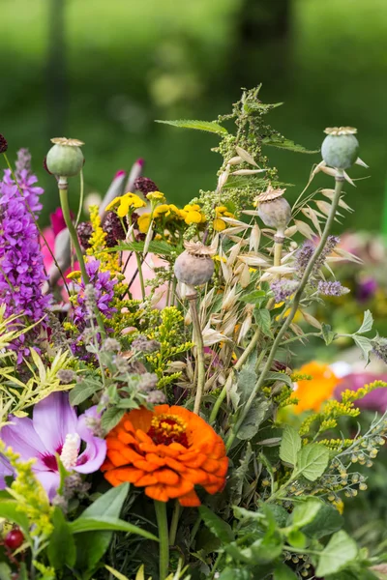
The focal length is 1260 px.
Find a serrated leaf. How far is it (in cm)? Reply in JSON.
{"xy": [196, 125], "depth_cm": 86.8}
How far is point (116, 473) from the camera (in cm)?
81.1
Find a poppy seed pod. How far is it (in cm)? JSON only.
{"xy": [194, 264], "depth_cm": 81.2}
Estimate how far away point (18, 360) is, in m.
0.886
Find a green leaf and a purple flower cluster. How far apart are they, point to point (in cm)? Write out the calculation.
Green leaf: at (100, 538), depth: about 80.7 cm
Purple flower cluster: at (99, 294), depth: about 86.8 cm
Gap across the image: about 15.6 cm
Depth gap = 86.8 - 80.7 = 6.1 cm
Straight-line distance = sqrt(gap across the image^2 + depth gap^2) = sqrt(15.6^2 + 6.1^2) = 16.8 cm
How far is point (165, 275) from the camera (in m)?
0.908
